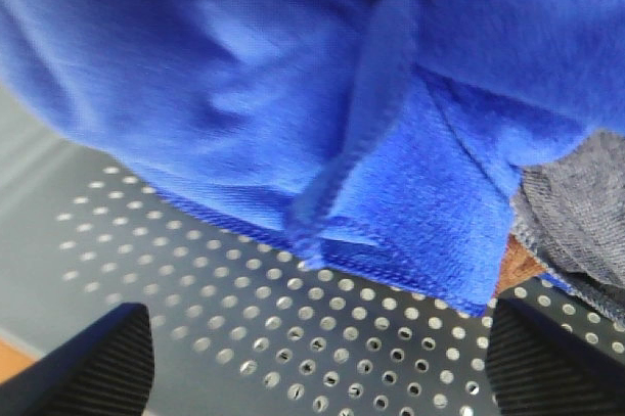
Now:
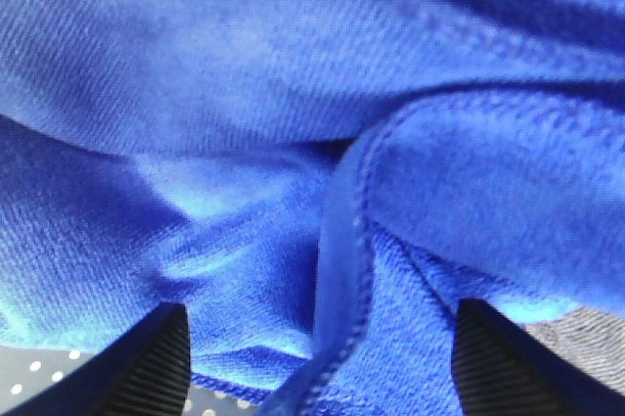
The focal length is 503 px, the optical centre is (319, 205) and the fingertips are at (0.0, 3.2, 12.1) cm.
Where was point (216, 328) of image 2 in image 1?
[250, 163]
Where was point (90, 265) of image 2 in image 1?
[155, 73]
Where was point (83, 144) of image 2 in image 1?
out of view
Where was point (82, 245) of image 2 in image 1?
[149, 54]
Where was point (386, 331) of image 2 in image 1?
[402, 168]
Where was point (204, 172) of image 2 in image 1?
[257, 6]
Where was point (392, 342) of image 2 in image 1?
[407, 178]
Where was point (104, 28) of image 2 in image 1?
out of view
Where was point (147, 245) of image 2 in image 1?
[202, 71]
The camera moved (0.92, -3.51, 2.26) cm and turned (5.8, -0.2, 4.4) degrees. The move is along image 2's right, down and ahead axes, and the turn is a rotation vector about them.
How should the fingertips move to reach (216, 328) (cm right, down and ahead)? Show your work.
Match in image 1: (250, 163)
Lens distortion: small
Without the rotation = (250, 163) rotated by (-5.8, 0.2, -4.4) degrees = (251, 219)
Disparity in y = 219 - 328 = -109 px
Pixels from centre = 219 - 205 = 14 px
Depth = (focal length * move down - pixels from centre * move ahead) / disparity = (503 * (-3.51) - 14 * 2.26) / (-109) = (-1765.53 - 31.64) / (-109) = -1797.17 / (-109) = 16.5 cm
Right of the camera = (x - centre x) * depth / focal length = (216 - 319) * 16.5 / 503 = -3.4 cm
Down from the camera = (y - centre y) * depth / focal length = (328 - 205) * 16.5 / 503 = 4.0 cm
Offset = (right, down, depth) - fingertips = (-3.4, 4.0, 16.5) - (0.0, 3.2, 12.1) = (-3.4, 0.8, 4.4) cm
If I closed now, would that point be between the fingertips? no
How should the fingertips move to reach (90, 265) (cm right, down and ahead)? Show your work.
Match in image 1: (155, 73)
Lens distortion: small
Without the rotation = (155, 73) rotated by (-5.8, 0.2, -4.4) degrees = (153, 139)
Disparity in y = 139 - 265 = -126 px
Pixels from centre = 139 - 205 = -66 px
Depth = (focal length * move down - pixels from centre * move ahead) / disparity = (503 * (-3.51) - (-66) * 2.26) / (-126) = (-1765.53 - (-149.16)) / (-126) = -1616.37 / (-126) = 12.8 cm
Right of the camera = (x - centre x) * depth / focal length = (90 - 319) * 12.8 / 503 = -5.8 cm
Down from the camera = (y - centre y) * depth / focal length = (265 - 205) * 12.8 / 503 = 1.5 cm
Offset = (right, down, depth) - fingertips = (-5.8, 1.5, 12.8) - (0.0, 3.2, 12.1) = (-5.8, -1.7, 0.7) cm
If I closed now, would that point be between the fingertips? no
